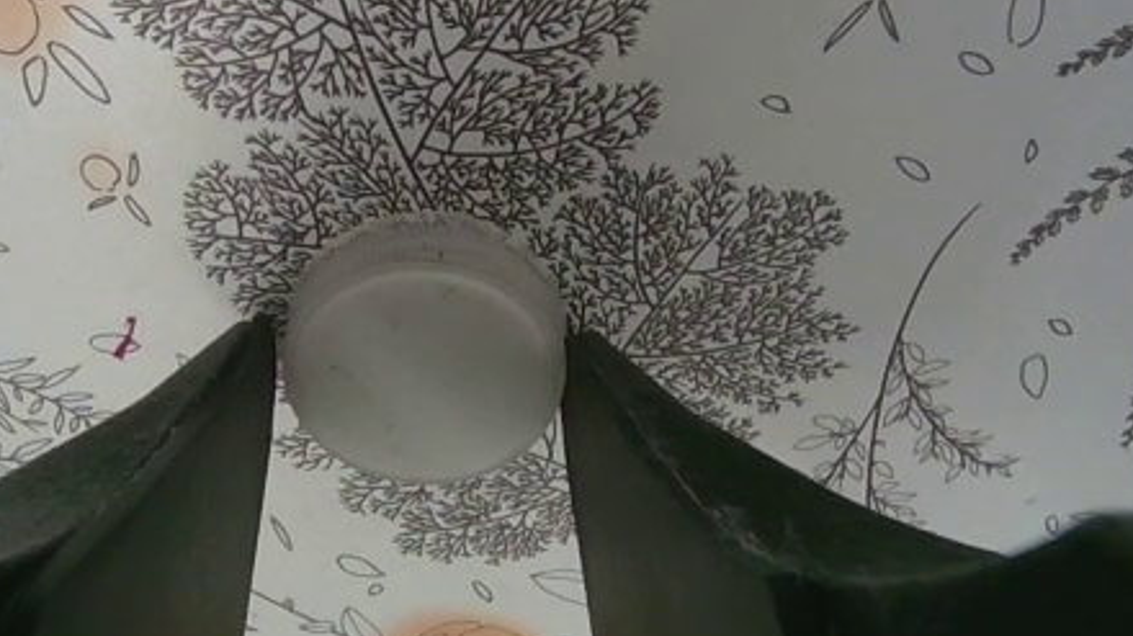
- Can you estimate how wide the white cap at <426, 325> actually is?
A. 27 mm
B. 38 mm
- B
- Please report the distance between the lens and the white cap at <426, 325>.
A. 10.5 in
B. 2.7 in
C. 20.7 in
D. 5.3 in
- D
